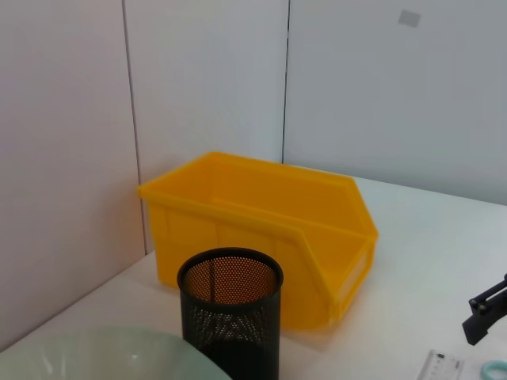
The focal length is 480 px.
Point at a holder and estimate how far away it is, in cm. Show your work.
Position in the image: (230, 313)
Opposite edges: (181, 310), (279, 315)
Size in the image = √((279 − 181)² + (315 − 310)²) = 98 px
True size ≈ 7.5 cm
Depth = focal length × true size ÷ size in the image = 480 × 7.5 ÷ 98 = 36.7 cm
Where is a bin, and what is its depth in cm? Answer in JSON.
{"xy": [261, 229], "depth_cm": 42.6}
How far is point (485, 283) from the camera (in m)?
0.55
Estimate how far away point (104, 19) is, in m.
0.46
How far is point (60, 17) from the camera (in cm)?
41.5
